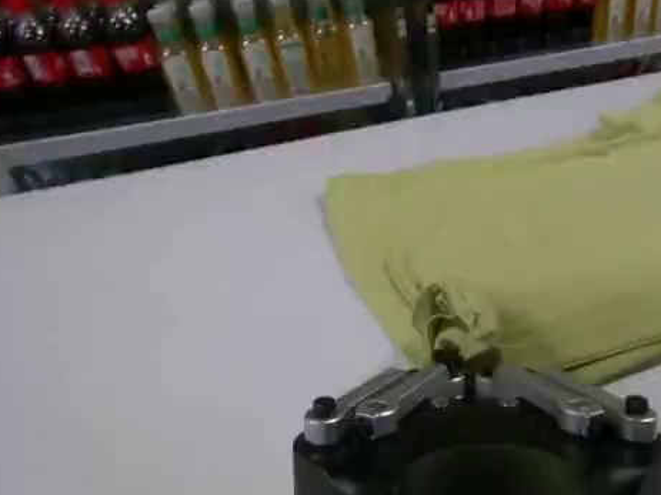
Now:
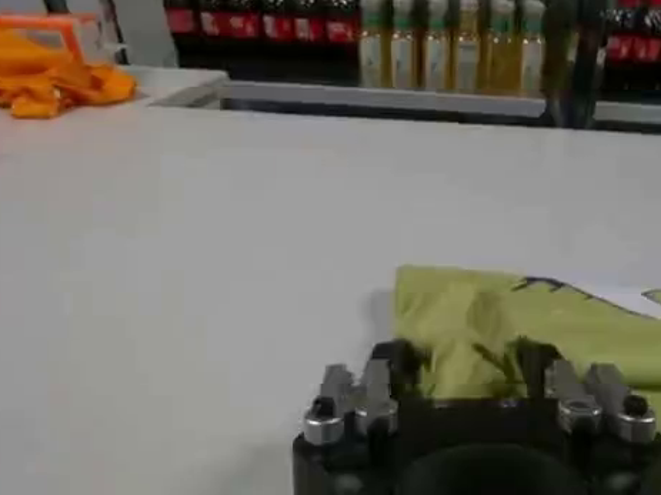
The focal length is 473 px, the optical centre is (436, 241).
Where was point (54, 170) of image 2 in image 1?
out of view
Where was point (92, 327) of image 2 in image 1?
out of view
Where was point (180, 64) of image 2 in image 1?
out of view
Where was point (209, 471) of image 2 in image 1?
out of view
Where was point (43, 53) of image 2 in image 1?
out of view
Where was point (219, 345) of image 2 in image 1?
out of view
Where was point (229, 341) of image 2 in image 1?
out of view
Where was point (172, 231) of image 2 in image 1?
out of view
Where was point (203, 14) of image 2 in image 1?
out of view
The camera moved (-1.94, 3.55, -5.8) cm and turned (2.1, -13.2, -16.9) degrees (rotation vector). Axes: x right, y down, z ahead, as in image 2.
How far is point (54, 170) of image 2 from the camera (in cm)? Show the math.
In image 1: out of view, so can't triangulate
Depth ≈ 41.1 cm
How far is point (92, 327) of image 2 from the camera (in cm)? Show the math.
In image 1: out of view, so can't triangulate
Depth ≈ 23.8 cm
